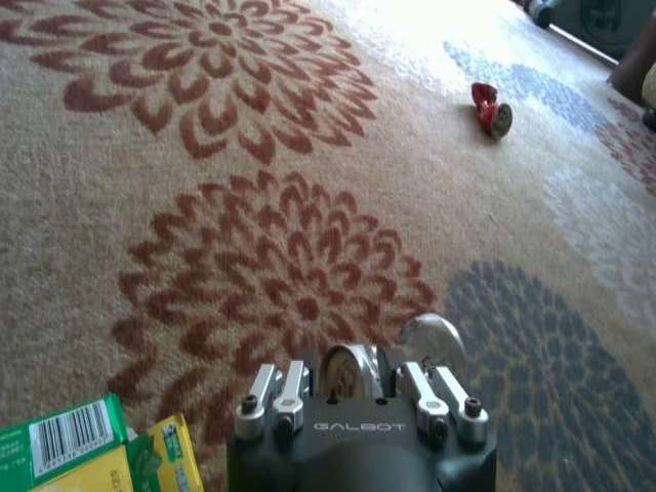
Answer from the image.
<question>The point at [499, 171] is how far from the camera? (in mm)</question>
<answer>roughly 585 millimeters</answer>
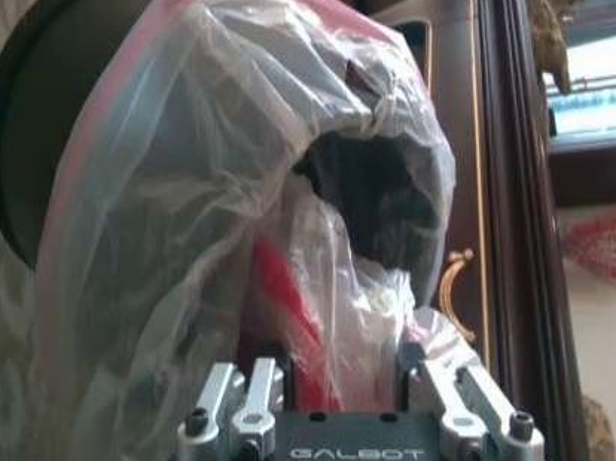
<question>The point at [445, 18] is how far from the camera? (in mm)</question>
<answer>roughly 1071 millimeters</answer>
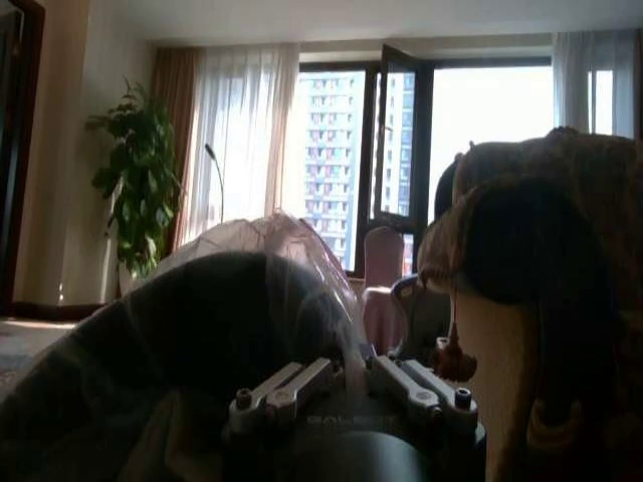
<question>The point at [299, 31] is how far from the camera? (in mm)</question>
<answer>roughly 3306 millimeters</answer>
